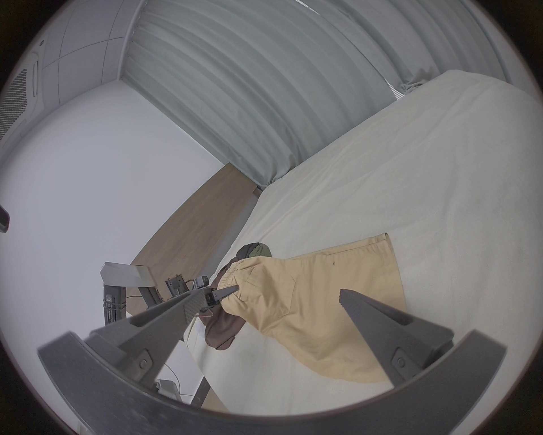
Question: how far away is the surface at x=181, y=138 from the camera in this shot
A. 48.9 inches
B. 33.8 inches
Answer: A

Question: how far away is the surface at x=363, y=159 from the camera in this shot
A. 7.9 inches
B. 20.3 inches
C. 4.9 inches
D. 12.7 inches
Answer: B

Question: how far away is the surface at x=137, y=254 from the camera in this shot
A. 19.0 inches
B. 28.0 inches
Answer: B

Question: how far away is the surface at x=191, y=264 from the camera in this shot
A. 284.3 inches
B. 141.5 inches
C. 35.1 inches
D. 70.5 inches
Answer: C

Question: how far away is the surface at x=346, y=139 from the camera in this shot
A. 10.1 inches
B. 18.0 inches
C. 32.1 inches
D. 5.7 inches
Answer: C

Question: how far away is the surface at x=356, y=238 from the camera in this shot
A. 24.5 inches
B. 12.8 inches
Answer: B

